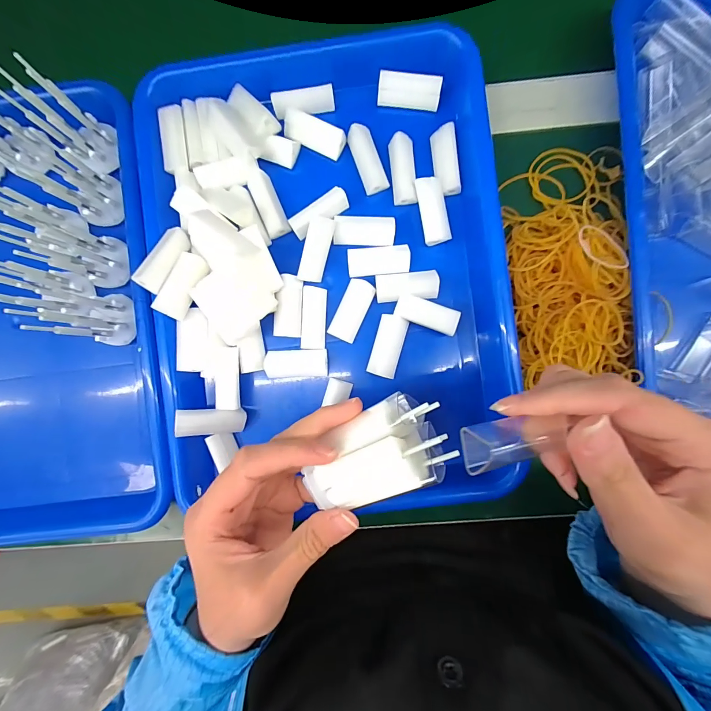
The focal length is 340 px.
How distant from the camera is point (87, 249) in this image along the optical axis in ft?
0.836

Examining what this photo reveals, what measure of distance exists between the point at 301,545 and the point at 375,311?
0.161 meters

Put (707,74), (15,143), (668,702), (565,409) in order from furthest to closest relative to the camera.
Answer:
(15,143)
(707,74)
(668,702)
(565,409)

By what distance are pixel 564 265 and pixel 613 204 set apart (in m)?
0.079

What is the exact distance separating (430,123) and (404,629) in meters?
0.332

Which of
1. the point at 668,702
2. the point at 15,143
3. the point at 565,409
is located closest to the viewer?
the point at 565,409

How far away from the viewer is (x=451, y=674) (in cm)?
15.4

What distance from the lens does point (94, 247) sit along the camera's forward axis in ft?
0.855

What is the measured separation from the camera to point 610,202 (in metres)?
0.261

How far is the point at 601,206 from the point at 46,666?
4.856 feet

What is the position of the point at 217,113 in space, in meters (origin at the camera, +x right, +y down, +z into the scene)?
(-0.096, -0.168, 0.238)

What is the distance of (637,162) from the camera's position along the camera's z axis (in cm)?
23.6

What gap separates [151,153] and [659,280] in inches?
15.42

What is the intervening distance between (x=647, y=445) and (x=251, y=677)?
21.2 centimetres

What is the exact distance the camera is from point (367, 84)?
0.258 meters

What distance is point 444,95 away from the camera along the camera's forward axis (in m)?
0.253

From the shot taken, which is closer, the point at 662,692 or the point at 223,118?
the point at 662,692

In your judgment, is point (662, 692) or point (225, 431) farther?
point (225, 431)

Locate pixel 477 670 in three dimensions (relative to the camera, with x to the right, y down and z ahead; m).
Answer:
(0.055, 0.141, 0.153)

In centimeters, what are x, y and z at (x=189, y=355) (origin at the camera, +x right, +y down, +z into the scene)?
(-12.1, 0.0, 24.8)

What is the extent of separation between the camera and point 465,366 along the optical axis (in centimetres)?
26.0

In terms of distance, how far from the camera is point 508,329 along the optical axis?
23.4 centimetres

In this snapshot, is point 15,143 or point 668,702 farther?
point 15,143
